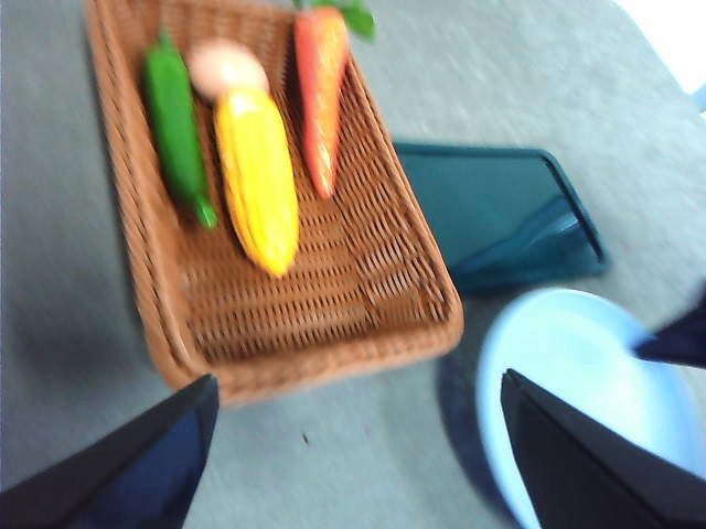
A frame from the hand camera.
[request] To grasp the green vegetable, what opening width is needed?
[reply] Approx. 28 mm
[request] The dark flat tray at x=496, y=211 and the brown wicker basket at x=332, y=320: distance?
[reply] Approx. 242 mm
[request] Does the green vegetable or the dark flat tray sit farther from the camera?
[reply] The dark flat tray
[request] Which object lies further away from the lens, the plate or the brown wicker basket?
[reply] The plate
[request] What is the distance between the camera and the carrot?
[reply] Approx. 389 mm
[request] How far into the scene is the yellow corn, counting from the camera?
[reply] Approx. 321 mm
